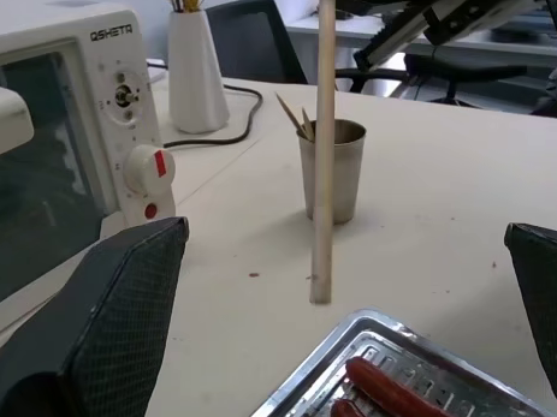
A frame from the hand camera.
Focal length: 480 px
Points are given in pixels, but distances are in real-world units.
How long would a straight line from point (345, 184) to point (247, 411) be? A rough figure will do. 0.22 metres.
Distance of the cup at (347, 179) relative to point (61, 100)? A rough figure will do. 0.23 metres.
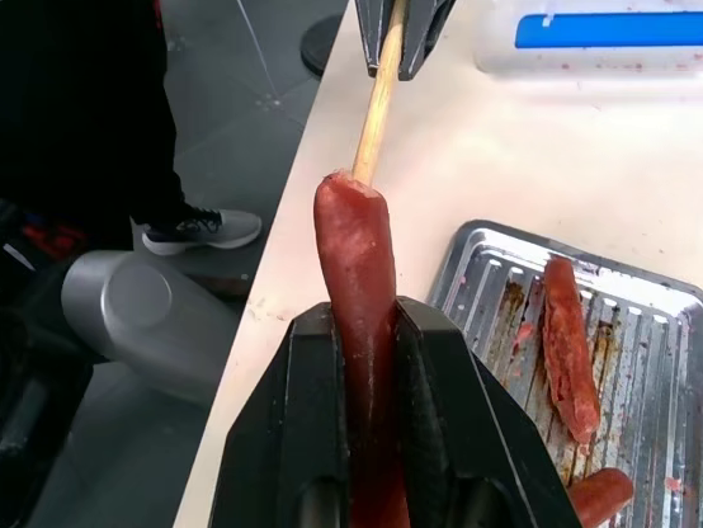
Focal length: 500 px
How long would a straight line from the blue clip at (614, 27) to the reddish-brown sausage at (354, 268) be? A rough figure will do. 0.35 metres.
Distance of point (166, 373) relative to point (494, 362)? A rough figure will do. 0.29 metres.
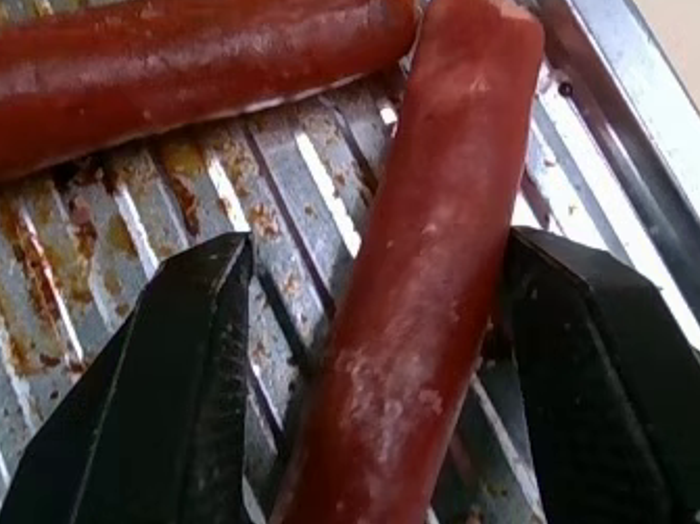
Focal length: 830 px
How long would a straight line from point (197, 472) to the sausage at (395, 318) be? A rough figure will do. 0.04 metres.
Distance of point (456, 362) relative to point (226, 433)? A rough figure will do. 0.03 metres.
